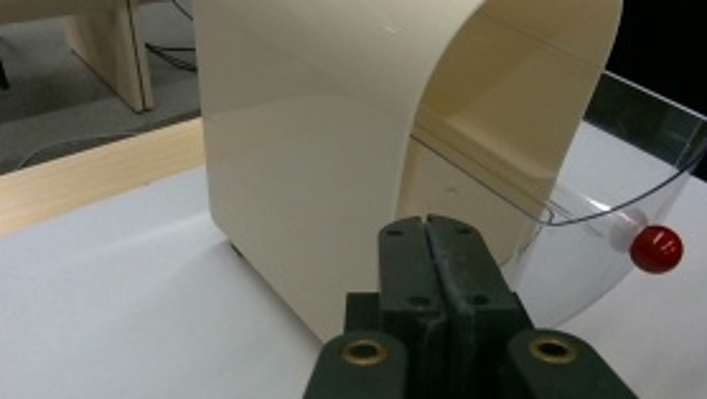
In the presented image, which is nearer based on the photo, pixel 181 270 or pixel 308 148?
pixel 308 148

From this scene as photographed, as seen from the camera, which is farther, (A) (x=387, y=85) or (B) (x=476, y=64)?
(B) (x=476, y=64)

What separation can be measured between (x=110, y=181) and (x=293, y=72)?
28.5 centimetres

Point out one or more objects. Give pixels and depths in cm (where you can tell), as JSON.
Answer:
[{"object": "box wall", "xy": [349, 110], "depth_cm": 20.3}, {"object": "clear drawer", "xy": [626, 174]}]

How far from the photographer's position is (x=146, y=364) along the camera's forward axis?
29.7 centimetres

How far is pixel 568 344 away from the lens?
0.07 m

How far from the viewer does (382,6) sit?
18.7 cm

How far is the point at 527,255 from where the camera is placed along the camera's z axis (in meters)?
0.16

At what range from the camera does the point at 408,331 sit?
0.08m

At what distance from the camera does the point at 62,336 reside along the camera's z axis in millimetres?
306

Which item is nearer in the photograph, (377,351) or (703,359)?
(377,351)

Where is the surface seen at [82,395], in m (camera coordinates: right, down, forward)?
(-0.136, 0.099, 0.279)

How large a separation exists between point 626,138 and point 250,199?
0.19m

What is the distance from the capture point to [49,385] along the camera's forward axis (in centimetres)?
28.2

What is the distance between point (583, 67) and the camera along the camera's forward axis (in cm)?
25.4

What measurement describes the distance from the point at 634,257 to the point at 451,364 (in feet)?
0.46

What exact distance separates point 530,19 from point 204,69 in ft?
0.54

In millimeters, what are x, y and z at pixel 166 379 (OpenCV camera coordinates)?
(-98, 95, 290)
